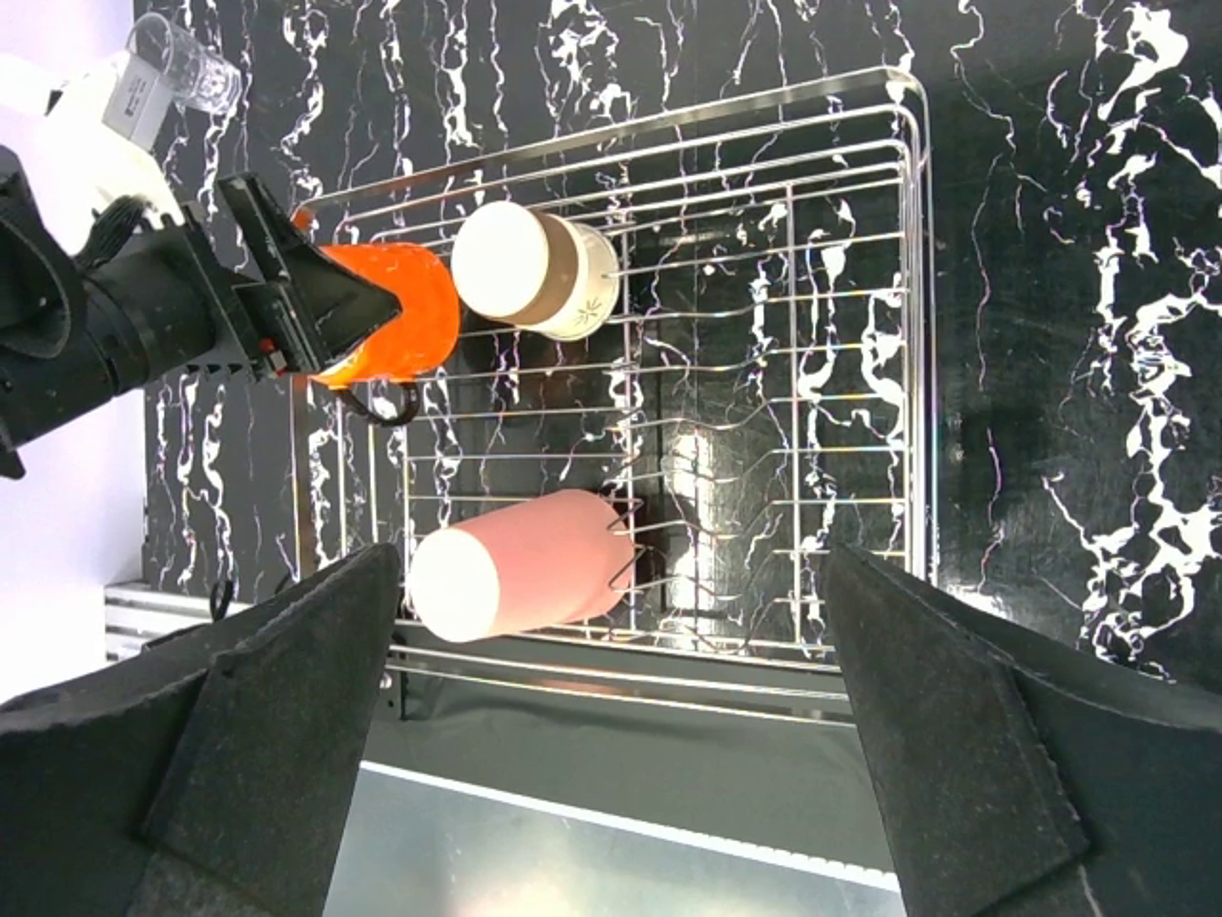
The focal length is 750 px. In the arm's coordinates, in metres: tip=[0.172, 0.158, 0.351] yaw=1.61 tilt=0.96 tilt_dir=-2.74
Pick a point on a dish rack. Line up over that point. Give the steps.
Dish rack: at (749, 405)
Where the gripper would land: (872, 498)
Gap right in the image ≈ -0.075 m
Gap up in the image ≈ 0.060 m
Image right, in the arm's axes = (cos(yaw), sin(yaw)) = (cos(1.61), sin(1.61)) = (-0.039, 0.999)
Image up, in the arm's axes = (-sin(yaw), cos(yaw)) = (-0.999, -0.039)
Move = gap right * image right + gap up * image up = -0.075 * (-0.039, 0.999) + 0.060 * (-0.999, -0.039) = (-0.057, -0.077) m
New position = tip + move = (0.172, 0.158) + (-0.057, -0.077) = (0.115, 0.081) m
Distance to move = sqrt((-0.057)^2 + (-0.077)^2) = 0.096 m
Lined up before moving (within 0.02 m)? 0.096 >= 0.02, so no
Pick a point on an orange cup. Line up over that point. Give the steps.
Orange cup: at (413, 342)
Where the gripper would land: (872, 498)
Gap right in the image ≈ -0.261 m
Gap up in the image ≈ 0.101 m
Image right, in the arm's axes = (cos(yaw), sin(yaw)) = (cos(1.61), sin(1.61)) = (-0.039, 0.999)
Image up, in the arm's axes = (-sin(yaw), cos(yaw)) = (-0.999, -0.039)
Move = gap right * image right + gap up * image up = -0.261 * (-0.039, 0.999) + 0.101 * (-0.999, -0.039) = (-0.091, -0.265) m
New position = tip + move = (0.172, 0.158) + (-0.091, -0.265) = (0.081, -0.107) m
Distance to move = sqrt((-0.091)^2 + (-0.265)^2) = 0.280 m
Lined up before moving (within 0.02 m)? 0.280 >= 0.02, so no
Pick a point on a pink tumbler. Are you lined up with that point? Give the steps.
Pink tumbler: at (531, 564)
Where the gripper would land: (872, 498)
Gap right in the image ≈ -0.158 m
Gap up in the image ≈ -0.032 m
Image right, in the arm's axes = (cos(yaw), sin(yaw)) = (cos(1.61), sin(1.61)) = (-0.039, 0.999)
Image up, in the arm's axes = (-sin(yaw), cos(yaw)) = (-0.999, -0.039)
Move = gap right * image right + gap up * image up = -0.158 * (-0.039, 0.999) + (-0.032) * (-0.999, -0.039) = (0.038, -0.157) m
New position = tip + move = (0.172, 0.158) + (0.038, -0.157) = (0.210, 0.001) m
Distance to move = sqrt(0.038^2 + (-0.157)^2) = 0.162 m
Lined up (within 0.02 m)? 0.162 >= 0.02, so no
